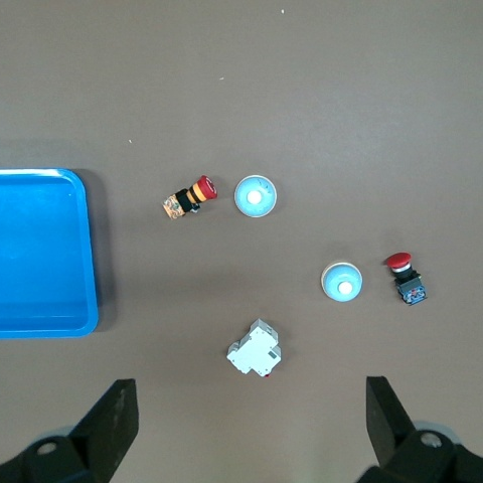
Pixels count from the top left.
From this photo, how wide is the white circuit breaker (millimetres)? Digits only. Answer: 84
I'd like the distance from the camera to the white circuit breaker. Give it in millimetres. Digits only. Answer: 612
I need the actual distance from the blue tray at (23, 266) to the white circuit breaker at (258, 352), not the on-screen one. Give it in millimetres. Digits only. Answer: 400
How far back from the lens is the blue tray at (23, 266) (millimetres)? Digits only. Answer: 619
